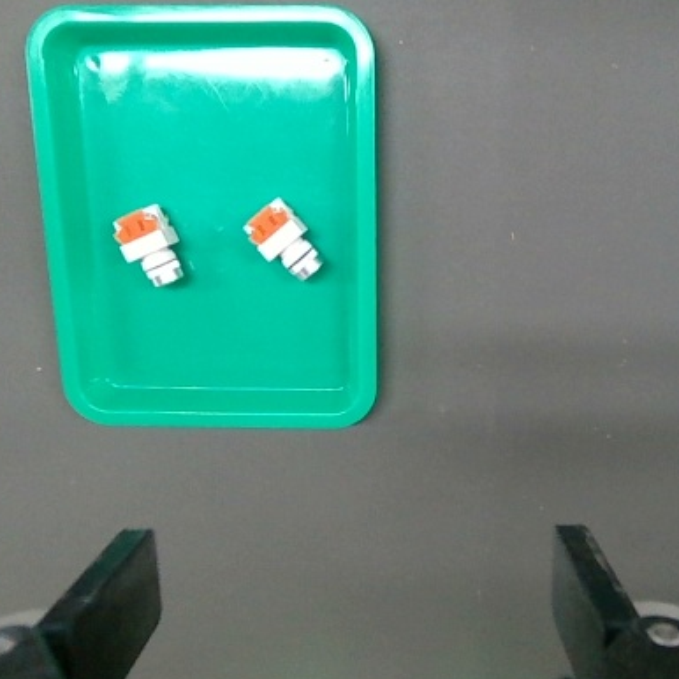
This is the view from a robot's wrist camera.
- Would you mind estimating how wide the green tray at (206, 113) is, in millimeters?
- 264 millimetres
- Estimate the camera's range to the green tray at (206, 113). Report lengths in millimeters.
- 544 millimetres
